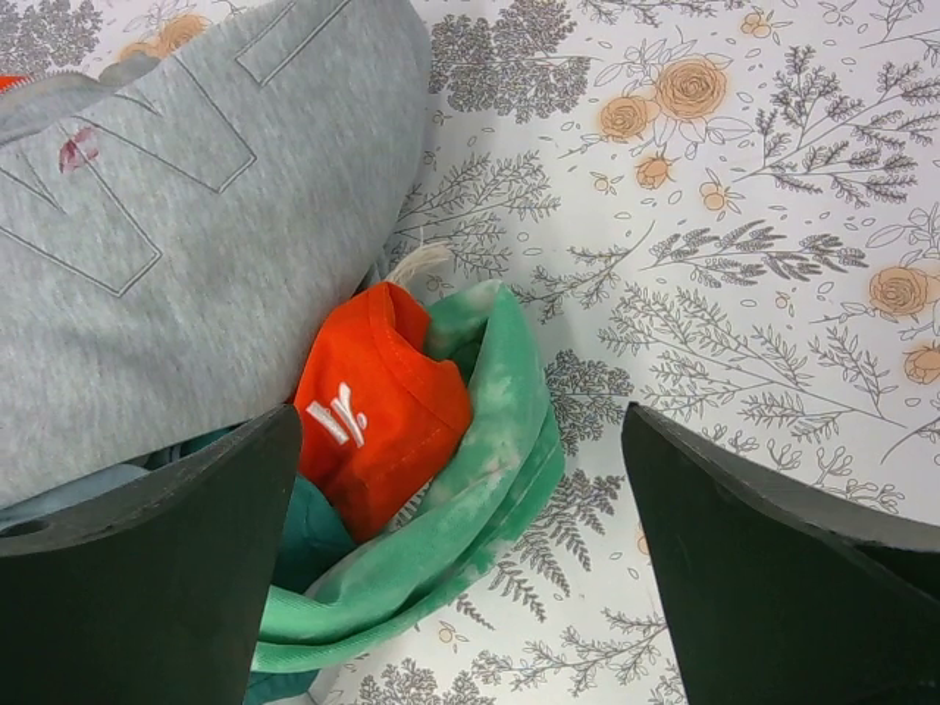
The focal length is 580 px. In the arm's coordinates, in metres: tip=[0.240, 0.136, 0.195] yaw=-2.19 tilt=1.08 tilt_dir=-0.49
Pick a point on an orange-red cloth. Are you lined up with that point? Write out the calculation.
Orange-red cloth: pixel (387, 411)
Spot straight below the gripper: (523, 438)
Error right in the picture ≈ -0.052 m
Error up in the picture ≈ 0.011 m
Picture right, in the arm's axes = (cos(yaw), sin(yaw)) = (cos(-2.19), sin(-2.19)) = (-0.580, -0.814)
Picture up, in the arm's axes = (-sin(yaw), cos(yaw)) = (0.814, -0.580)
Move = error right * picture right + error up * picture up = -0.052 * (-0.580, -0.814) + 0.011 * (0.814, -0.580) = (0.039, 0.036) m
Goal = tip + move = (0.240, 0.136) + (0.039, 0.036) = (0.279, 0.172) m
Distance to move = sqrt(0.039^2 + 0.036^2) = 0.053 m
Lined up (within 0.02 m)? 0.053 >= 0.02, so no
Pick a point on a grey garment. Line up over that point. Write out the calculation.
Grey garment: pixel (178, 265)
Spot straight below the gripper: (523, 438)
Error right in the picture ≈ -0.133 m
Error up in the picture ≈ 0.071 m
Picture right, in the arm's axes = (cos(yaw), sin(yaw)) = (cos(-2.19), sin(-2.19)) = (-0.580, -0.814)
Picture up, in the arm's axes = (-sin(yaw), cos(yaw)) = (0.814, -0.580)
Move = error right * picture right + error up * picture up = -0.133 * (-0.580, -0.814) + 0.071 * (0.814, -0.580) = (0.135, 0.067) m
Goal = tip + move = (0.240, 0.136) + (0.135, 0.067) = (0.375, 0.203) m
Distance to move = sqrt(0.135^2 + 0.067^2) = 0.151 m
Lined up already (within 0.02 m)? 0.151 >= 0.02, so no
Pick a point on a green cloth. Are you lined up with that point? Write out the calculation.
Green cloth: pixel (501, 478)
Spot straight below the gripper: (523, 438)
Error right in the picture ≈ -0.007 m
Error up in the picture ≈ -0.017 m
Picture right, in the arm's axes = (cos(yaw), sin(yaw)) = (cos(-2.19), sin(-2.19)) = (-0.580, -0.814)
Picture up, in the arm's axes = (-sin(yaw), cos(yaw)) = (0.814, -0.580)
Move = error right * picture right + error up * picture up = -0.007 * (-0.580, -0.814) + (-0.017) * (0.814, -0.580) = (-0.010, 0.016) m
Goal = tip + move = (0.240, 0.136) + (-0.010, 0.016) = (0.230, 0.152) m
Distance to move = sqrt((-0.010)^2 + 0.016^2) = 0.019 m
Lined up (within 0.02 m)? 0.019 < 0.02, so yes
